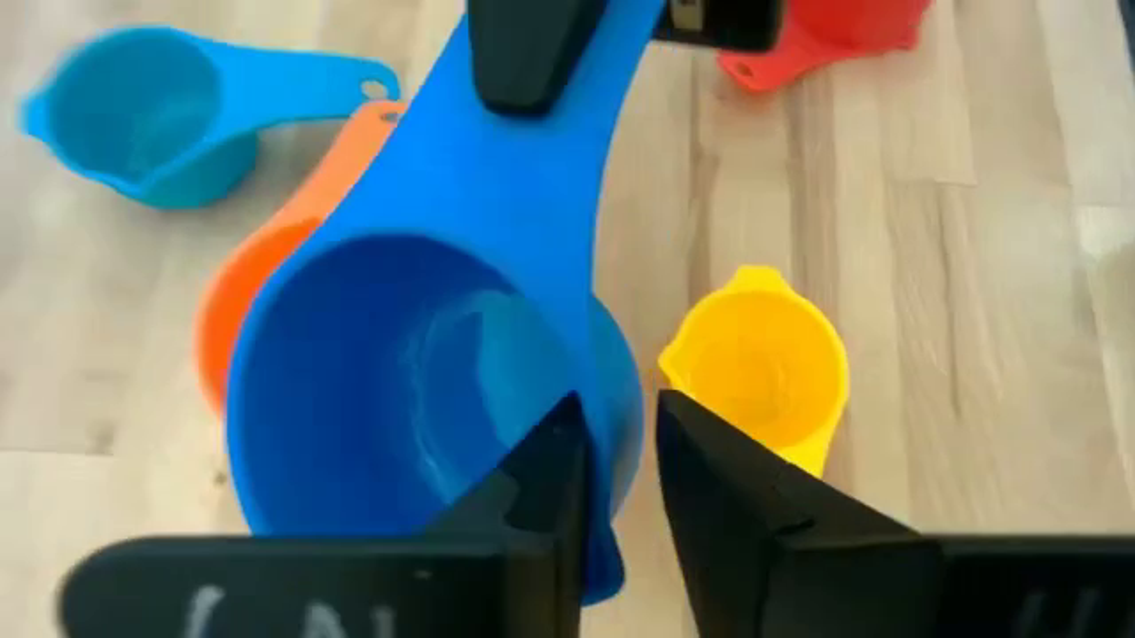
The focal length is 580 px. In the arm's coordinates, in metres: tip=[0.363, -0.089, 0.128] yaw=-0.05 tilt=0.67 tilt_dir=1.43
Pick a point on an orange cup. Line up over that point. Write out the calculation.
Orange cup: at (277, 238)
Spot straight below the gripper: (576, 472)
Error right in the picture ~ -0.108 m
Error up in the picture ~ 0.074 m
Picture right, in the arm's axes = (cos(yaw), sin(yaw)) = (cos(-0.05), sin(-0.05)) = (0.999, -0.050)
Picture up, in the arm's axes = (-sin(yaw), cos(yaw)) = (0.050, 0.999)
Move = error right * picture right + error up * picture up = -0.108 * (0.999, -0.050) + 0.074 * (0.050, 0.999) = (-0.104, 0.079) m
New position = tip + move = (0.363, -0.089) + (-0.104, 0.079) = (0.259, -0.010) m
Distance to move = sqrt((-0.104)**2 + 0.079**2) = 0.131 m
Lined up already (within 0.02 m)? 0.131 >= 0.02, so no
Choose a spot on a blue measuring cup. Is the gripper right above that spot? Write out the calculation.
Blue measuring cup: at (148, 114)
Spot straight below the gripper: (576, 472)
Error right in the picture ~ -0.194 m
Error up in the picture ~ 0.154 m
Picture right, in the arm's axes = (cos(yaw), sin(yaw)) = (cos(-0.05), sin(-0.05)) = (0.999, -0.050)
Picture up, in the arm's axes = (-sin(yaw), cos(yaw)) = (0.050, 0.999)
Move = error right * picture right + error up * picture up = -0.194 * (0.999, -0.050) + 0.154 * (0.050, 0.999) = (-0.186, 0.164) m
New position = tip + move = (0.363, -0.089) + (-0.186, 0.164) = (0.177, 0.075) m
Distance to move = sqrt((-0.186)**2 + 0.164**2) = 0.248 m
Lined up (within 0.02 m)? 0.248 >= 0.02, so no
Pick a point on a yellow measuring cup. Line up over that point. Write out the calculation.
Yellow measuring cup: at (754, 357)
Spot straight below the gripper: (576, 472)
Error right in the picture ~ 0.077 m
Error up in the picture ~ 0.048 m
Picture right, in the arm's axes = (cos(yaw), sin(yaw)) = (cos(-0.05), sin(-0.05)) = (0.999, -0.050)
Picture up, in the arm's axes = (-sin(yaw), cos(yaw)) = (0.050, 0.999)
Move = error right * picture right + error up * picture up = 0.077 * (0.999, -0.050) + 0.048 * (0.050, 0.999) = (0.079, 0.044) m
New position = tip + move = (0.363, -0.089) + (0.079, 0.044) = (0.442, -0.045) m
Distance to move = sqrt(0.079**2 + 0.044**2) = 0.090 m
Lined up already (within 0.02 m)? 0.090 >= 0.02, so no
